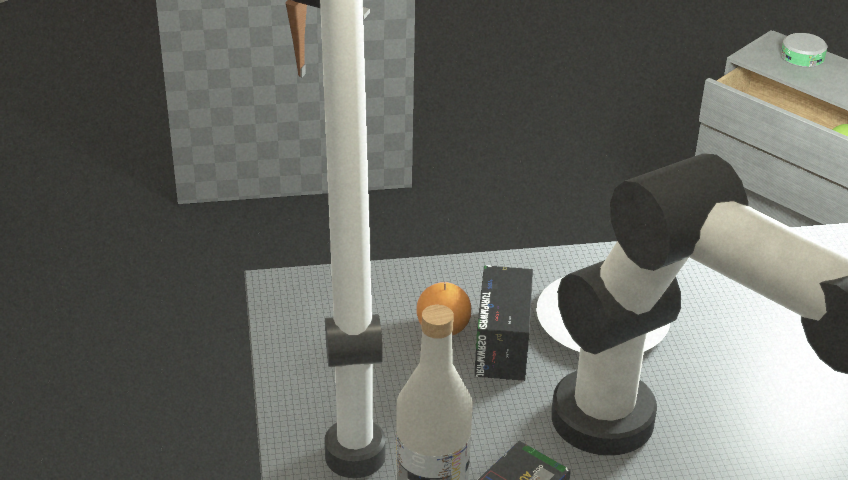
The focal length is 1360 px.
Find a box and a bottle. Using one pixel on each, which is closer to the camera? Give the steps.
Box: at (504, 323), depth: about 162.7 cm
Bottle: at (434, 409), depth: about 132.2 cm
Compare the depths: 132.2 < 162.7
Closer: bottle
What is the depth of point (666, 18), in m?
3.958
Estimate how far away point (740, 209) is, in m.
1.320
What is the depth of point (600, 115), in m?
3.515
